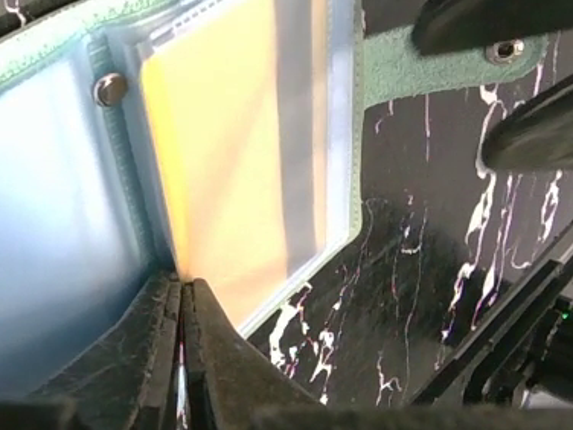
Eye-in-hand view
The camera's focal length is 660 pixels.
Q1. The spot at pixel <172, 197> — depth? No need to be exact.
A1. About 5 in.

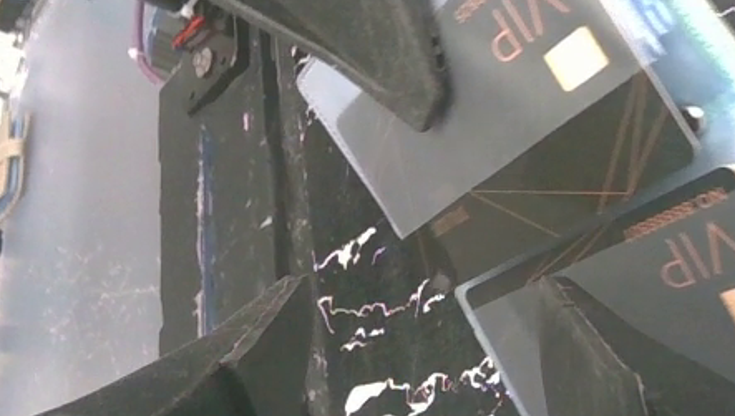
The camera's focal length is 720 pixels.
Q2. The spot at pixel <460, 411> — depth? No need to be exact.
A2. About 10 in.

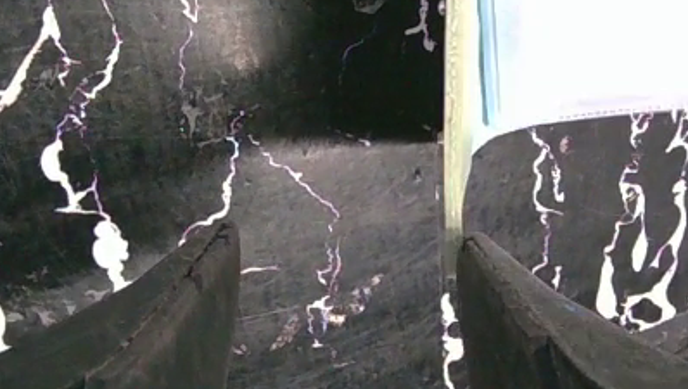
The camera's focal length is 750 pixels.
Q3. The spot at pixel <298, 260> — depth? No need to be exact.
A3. About 8 in.

